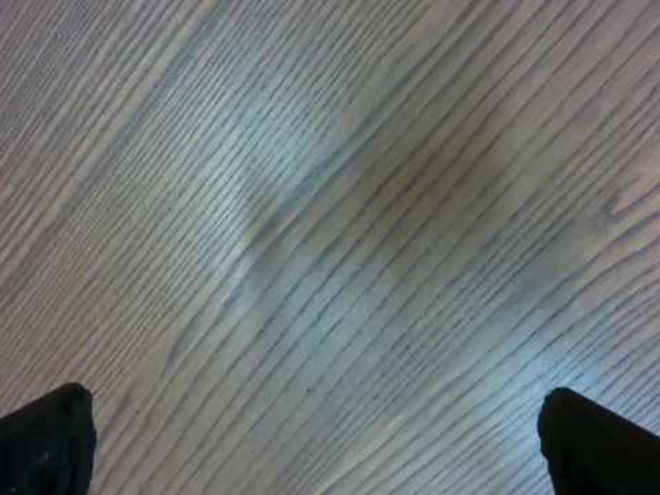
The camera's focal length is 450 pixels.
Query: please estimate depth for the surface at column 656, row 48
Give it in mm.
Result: About 202 mm from the camera.
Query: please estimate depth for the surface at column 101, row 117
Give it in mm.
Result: About 219 mm from the camera.
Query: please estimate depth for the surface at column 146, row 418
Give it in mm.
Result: About 253 mm from the camera.
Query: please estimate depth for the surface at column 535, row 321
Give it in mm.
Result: About 231 mm from the camera.
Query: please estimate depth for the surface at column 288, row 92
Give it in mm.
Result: About 213 mm from the camera.
